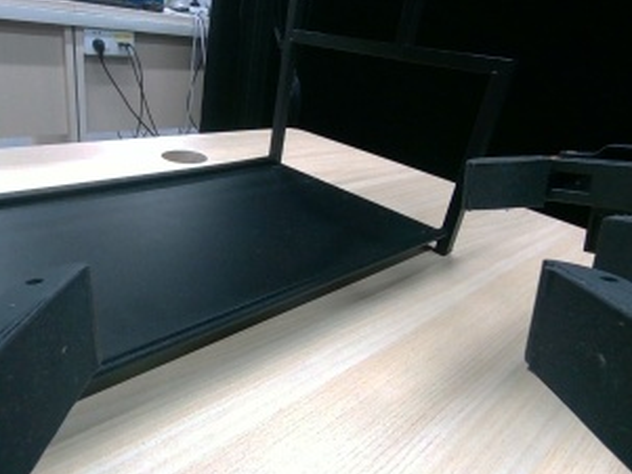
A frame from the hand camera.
lens-to-point (381,233) distance: 0.374 m
lens-to-point (332,78) distance: 1.379 m
lens-to-point (244,80) distance: 1.443 m
lens-to-point (460,290) distance: 0.328 m
lens-to-point (15,437) distance: 0.060 m
lens-to-point (378,19) distance: 1.255 m
camera depth of point (544,256): 0.415 m
point (378,19) distance from point (332,78): 0.206 m
